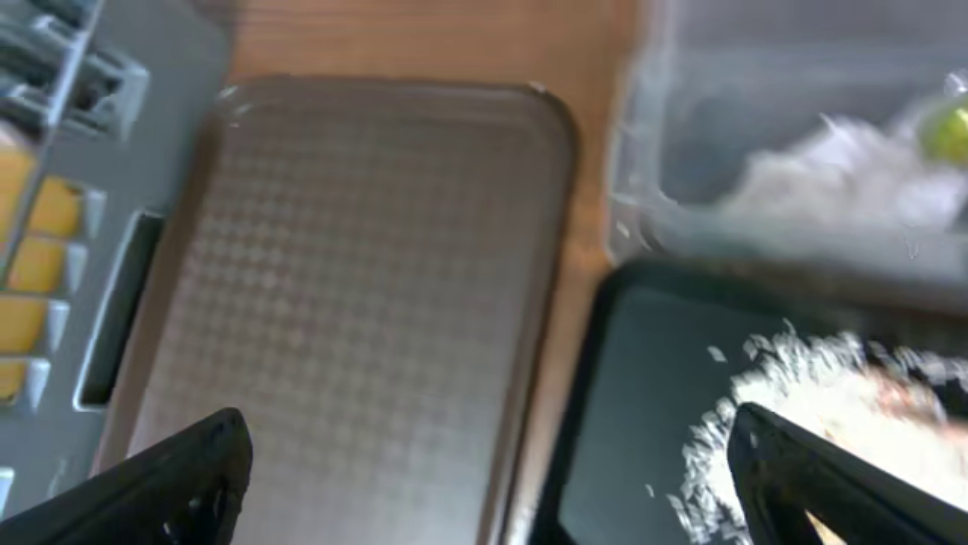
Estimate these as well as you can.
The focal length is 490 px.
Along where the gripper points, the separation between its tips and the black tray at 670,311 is 174 mm.
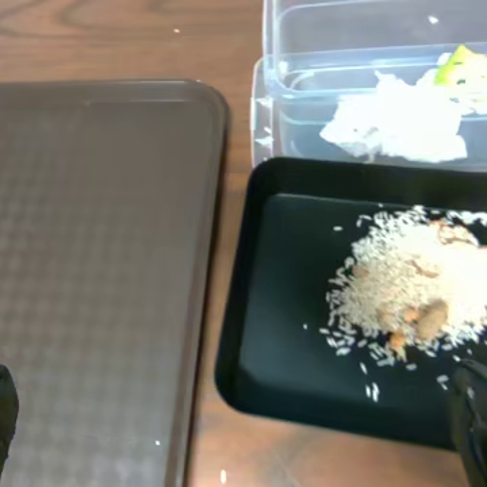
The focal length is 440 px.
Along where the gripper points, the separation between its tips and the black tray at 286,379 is 167 mm.
